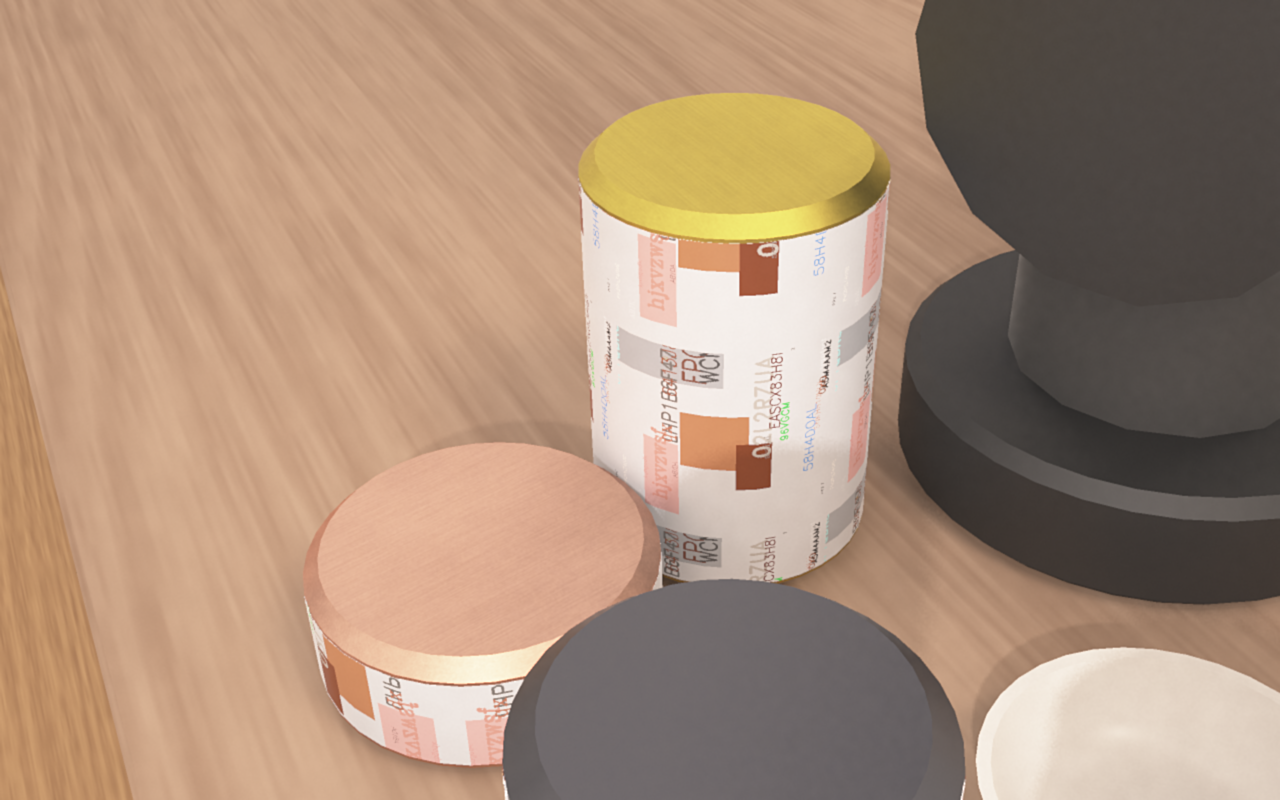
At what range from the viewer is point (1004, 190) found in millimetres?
342

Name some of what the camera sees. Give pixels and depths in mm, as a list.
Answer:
- can (465, 588): 328 mm

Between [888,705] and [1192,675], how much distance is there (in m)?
0.188

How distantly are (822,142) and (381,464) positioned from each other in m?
0.166

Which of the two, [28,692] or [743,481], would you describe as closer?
[743,481]

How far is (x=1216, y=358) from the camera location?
353 mm

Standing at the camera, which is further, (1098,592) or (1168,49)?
(1098,592)

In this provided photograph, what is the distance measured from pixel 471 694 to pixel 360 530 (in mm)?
56

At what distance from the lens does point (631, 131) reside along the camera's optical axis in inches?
13.75

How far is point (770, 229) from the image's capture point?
313 millimetres

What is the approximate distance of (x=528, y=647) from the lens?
1.023ft

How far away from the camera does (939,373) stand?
1.292 ft

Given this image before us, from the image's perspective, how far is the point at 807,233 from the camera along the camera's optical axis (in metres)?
0.314

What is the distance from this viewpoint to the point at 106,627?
37.0 centimetres

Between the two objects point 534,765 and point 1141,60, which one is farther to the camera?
point 1141,60

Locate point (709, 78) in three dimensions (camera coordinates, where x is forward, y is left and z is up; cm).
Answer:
(65.4, -3.2, 14.6)

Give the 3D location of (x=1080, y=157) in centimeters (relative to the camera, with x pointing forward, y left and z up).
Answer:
(32.5, -9.9, 5.5)

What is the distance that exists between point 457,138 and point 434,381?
0.183m
